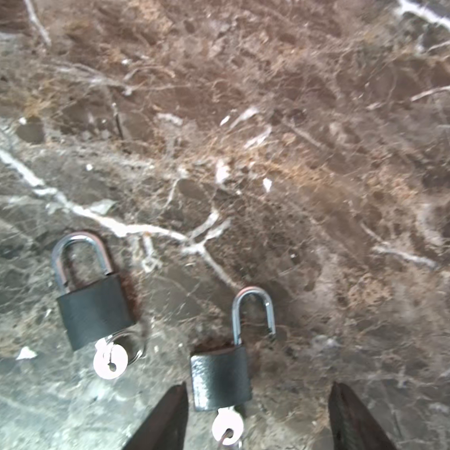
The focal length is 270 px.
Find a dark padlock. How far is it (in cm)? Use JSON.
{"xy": [94, 311], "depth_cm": 14.0}
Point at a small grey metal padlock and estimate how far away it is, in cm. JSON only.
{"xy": [221, 385], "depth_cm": 14.5}
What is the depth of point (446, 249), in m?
0.193
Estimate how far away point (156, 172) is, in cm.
16.8
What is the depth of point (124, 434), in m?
0.144
